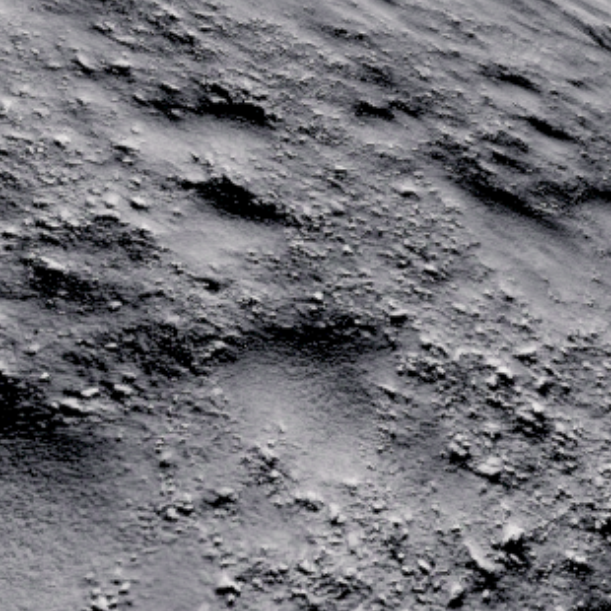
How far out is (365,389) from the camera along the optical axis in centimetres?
355

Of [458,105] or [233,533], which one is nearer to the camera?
[233,533]

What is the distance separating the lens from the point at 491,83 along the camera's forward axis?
270 inches

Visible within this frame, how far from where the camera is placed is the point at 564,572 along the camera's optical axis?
318 centimetres

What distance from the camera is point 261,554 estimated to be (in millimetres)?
2852

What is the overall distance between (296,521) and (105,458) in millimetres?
860

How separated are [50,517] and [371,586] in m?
1.33

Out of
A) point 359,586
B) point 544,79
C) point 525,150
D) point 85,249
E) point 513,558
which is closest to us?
point 359,586

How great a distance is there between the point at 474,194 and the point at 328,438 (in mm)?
2821

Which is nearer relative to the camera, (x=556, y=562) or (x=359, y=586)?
(x=359, y=586)

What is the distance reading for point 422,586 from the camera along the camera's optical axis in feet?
9.67

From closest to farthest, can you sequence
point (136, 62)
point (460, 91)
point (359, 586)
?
point (359, 586) → point (136, 62) → point (460, 91)

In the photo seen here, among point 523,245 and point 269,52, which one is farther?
point 269,52

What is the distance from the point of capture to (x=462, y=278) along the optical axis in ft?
14.5

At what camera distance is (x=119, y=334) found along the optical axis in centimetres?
333

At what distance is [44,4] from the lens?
4969 millimetres

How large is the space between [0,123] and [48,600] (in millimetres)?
2734

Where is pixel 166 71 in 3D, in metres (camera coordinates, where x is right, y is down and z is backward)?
(-1.03, -1.81, -4.91)

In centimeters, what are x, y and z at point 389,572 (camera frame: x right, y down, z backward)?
(40, 117, -295)

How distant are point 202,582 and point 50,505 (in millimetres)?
661

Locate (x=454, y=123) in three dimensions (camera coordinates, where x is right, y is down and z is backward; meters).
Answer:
(1.48, -1.81, -5.92)

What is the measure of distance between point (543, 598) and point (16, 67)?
175 inches

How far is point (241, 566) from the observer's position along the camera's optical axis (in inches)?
110
